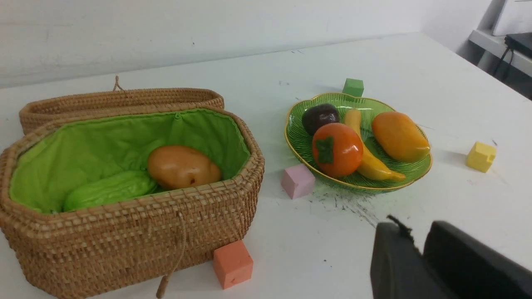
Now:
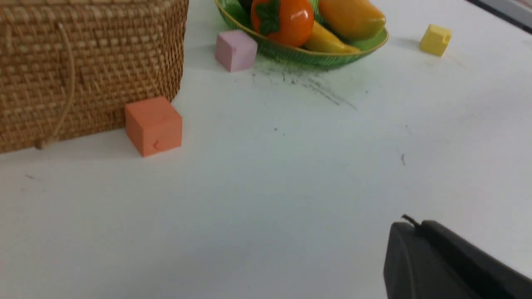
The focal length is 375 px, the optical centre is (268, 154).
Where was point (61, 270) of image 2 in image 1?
out of view
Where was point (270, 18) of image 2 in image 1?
[327, 155]
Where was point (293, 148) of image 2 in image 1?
[340, 279]
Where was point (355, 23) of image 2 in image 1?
[401, 152]
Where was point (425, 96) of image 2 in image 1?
[465, 221]
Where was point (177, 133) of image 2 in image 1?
[250, 271]
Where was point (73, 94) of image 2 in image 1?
[181, 247]
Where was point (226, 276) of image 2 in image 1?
out of view
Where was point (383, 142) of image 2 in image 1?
hidden
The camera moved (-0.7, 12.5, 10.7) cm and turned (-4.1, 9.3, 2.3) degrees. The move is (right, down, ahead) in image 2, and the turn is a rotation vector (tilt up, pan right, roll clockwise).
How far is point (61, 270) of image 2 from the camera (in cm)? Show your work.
Same point in image 1: out of view, so can't triangulate
Estimated depth ≈ 23.9 cm
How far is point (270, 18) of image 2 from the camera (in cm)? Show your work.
Same point in image 1: (327, 155)
Lens distortion: small
Without the rotation = (327, 155) rotated by (4.1, -9.3, -2.3) degrees = (265, 127)
Parallax in y = 127 − 18 = 109 px
Pixels from centre = 127 − 154 = -27 px
Depth = (focal length × move down − pixels from centre × move ahead) / parallax = (375 × 12.5 − (-27) × 10.7) / 109 = (4687.5 − (-288.9)) / 109 = 4976.4 / 109 = 45.7 cm
